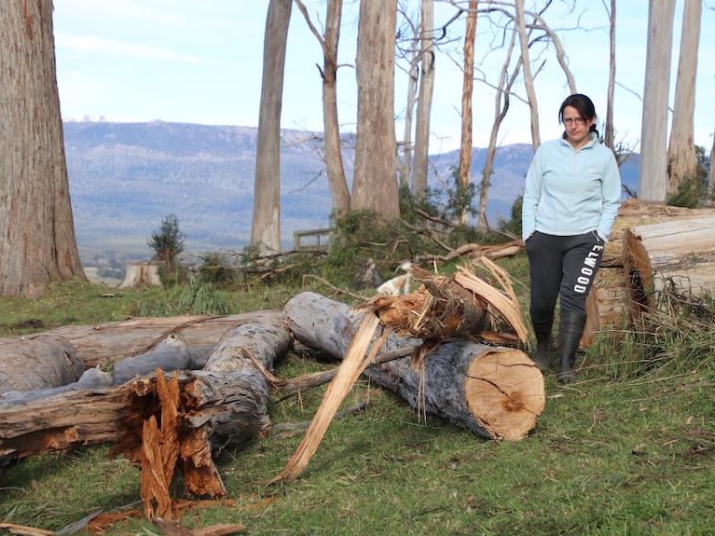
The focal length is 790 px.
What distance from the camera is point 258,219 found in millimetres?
20061

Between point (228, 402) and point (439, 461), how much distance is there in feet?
4.49

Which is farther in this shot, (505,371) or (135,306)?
(135,306)

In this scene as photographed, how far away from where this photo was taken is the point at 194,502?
14.4 ft

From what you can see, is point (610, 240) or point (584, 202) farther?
point (610, 240)

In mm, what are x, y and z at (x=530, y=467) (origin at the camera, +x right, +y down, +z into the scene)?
(973, 1120, 4439)

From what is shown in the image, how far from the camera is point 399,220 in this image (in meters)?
15.0

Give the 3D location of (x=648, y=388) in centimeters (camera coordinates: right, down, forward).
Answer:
(210, 87, 573)

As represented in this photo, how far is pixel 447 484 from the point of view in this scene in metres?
4.33

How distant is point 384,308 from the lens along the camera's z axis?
4.76m

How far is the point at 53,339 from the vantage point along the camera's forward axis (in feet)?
23.1

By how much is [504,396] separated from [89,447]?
9.79 feet

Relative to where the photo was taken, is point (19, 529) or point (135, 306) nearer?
point (19, 529)

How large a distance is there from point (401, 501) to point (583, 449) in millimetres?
1252

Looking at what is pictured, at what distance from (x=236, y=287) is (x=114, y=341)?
200 inches

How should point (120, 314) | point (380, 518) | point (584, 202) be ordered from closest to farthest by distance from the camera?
point (380, 518) → point (584, 202) → point (120, 314)

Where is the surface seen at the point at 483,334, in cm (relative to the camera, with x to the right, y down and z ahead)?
(93, 49, 582)

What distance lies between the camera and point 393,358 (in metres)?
5.51

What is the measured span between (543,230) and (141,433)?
3.35m

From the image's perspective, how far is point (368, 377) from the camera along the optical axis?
7.00m

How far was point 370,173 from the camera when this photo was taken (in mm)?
16896

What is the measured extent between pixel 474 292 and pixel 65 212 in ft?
31.5

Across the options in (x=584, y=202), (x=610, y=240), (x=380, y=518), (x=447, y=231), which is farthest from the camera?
(x=447, y=231)
